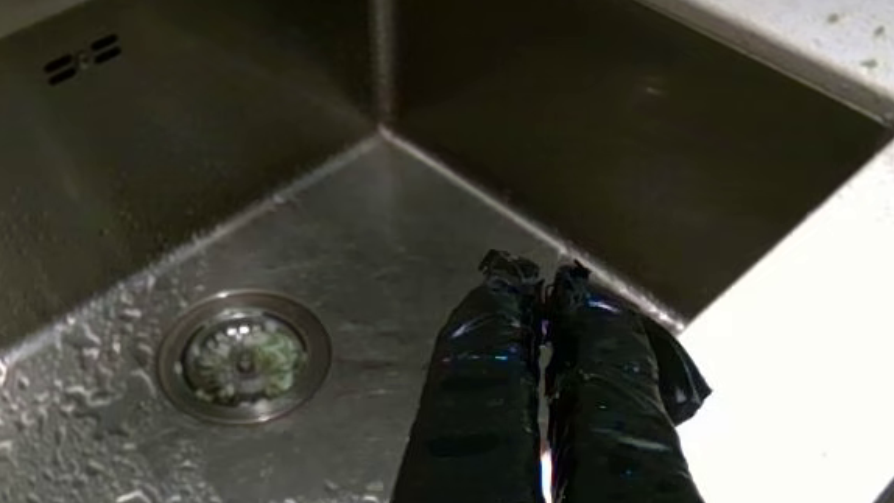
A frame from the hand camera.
- What's the actual width across the drain? Report lengths in millimetres. Number only.
= 114
- How far does the drain lie from the point of view of this shot? Report lengths in millimetres. Number only.
= 673
